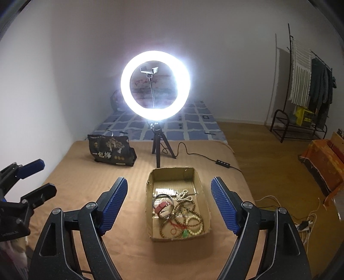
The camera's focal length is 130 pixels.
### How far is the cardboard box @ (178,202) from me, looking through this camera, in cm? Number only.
41.8

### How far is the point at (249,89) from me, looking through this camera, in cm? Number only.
151.2

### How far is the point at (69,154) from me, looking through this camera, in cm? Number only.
64.6

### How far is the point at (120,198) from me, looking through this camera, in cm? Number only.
9.5

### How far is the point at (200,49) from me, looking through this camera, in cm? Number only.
129.2

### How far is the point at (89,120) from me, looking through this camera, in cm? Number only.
90.6

